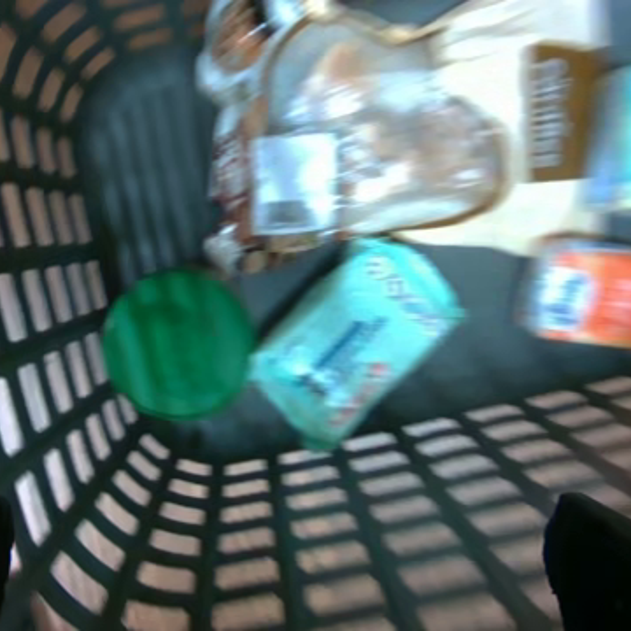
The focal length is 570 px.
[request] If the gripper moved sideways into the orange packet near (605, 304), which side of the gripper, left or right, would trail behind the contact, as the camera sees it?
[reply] Left.
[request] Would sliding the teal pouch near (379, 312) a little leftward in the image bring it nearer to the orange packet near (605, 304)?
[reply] No.
